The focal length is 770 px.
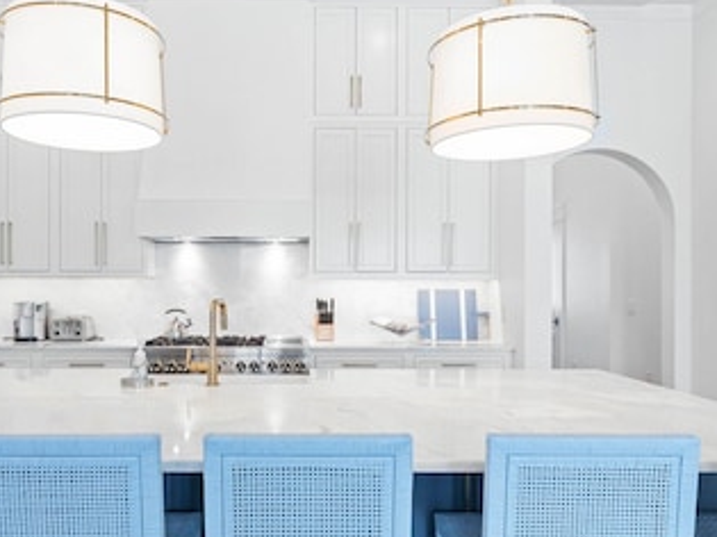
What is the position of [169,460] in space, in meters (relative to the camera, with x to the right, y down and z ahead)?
(-0.40, 0.41, 1.58)

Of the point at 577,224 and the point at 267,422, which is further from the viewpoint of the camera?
the point at 577,224

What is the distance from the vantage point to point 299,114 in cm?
472

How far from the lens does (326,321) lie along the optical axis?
4.98 meters

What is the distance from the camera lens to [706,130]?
5.15 meters

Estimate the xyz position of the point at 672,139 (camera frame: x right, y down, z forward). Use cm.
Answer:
(208, -85, 534)

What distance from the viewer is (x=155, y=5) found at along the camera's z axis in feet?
15.4

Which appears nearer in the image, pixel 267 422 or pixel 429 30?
pixel 267 422

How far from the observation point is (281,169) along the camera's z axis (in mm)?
4678

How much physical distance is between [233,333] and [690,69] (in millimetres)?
3506

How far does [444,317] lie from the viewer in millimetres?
5086

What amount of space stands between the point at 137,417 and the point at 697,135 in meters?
4.48

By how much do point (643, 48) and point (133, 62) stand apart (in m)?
4.28

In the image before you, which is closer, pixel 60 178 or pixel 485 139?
pixel 485 139

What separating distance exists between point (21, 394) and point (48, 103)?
1067 mm

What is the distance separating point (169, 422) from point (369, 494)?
2.24 ft

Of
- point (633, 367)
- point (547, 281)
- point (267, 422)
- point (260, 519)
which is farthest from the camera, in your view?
point (633, 367)

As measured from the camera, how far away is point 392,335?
202 inches

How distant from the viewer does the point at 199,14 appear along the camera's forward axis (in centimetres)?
469

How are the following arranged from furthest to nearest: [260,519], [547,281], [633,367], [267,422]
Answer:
[633,367]
[547,281]
[267,422]
[260,519]

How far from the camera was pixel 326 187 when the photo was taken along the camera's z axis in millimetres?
4955

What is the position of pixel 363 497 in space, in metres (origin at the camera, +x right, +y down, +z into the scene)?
(0.01, 0.46, 1.52)

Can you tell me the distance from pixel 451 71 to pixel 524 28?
0.21m
